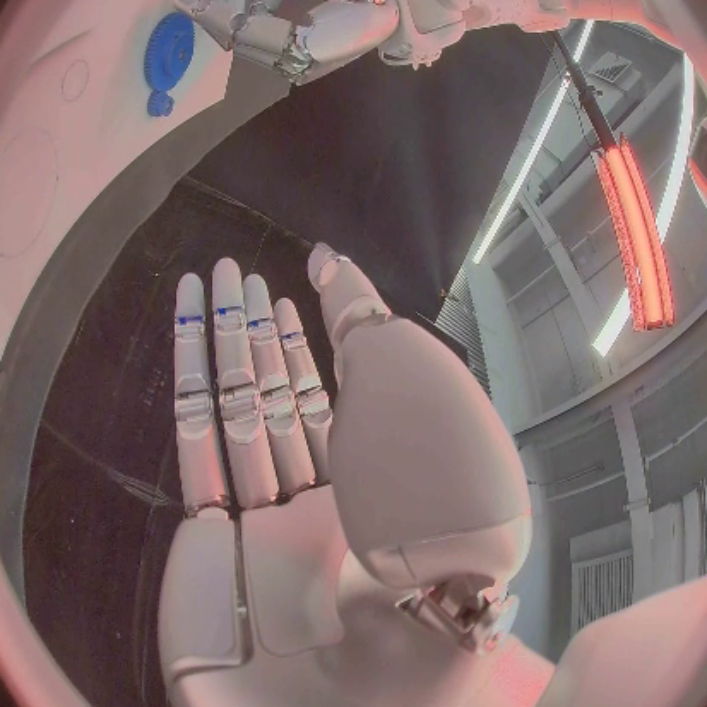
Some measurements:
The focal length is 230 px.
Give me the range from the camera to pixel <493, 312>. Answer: Approx. 2.164 metres.
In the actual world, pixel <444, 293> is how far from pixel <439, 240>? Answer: Approx. 0.254 metres.
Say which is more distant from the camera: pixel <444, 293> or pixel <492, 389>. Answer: Pixel <492, 389>.
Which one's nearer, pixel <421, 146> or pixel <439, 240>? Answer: Pixel <421, 146>.
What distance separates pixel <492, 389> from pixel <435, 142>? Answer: Approx. 1.458 metres.
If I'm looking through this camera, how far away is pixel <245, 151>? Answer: Approx. 0.678 metres.
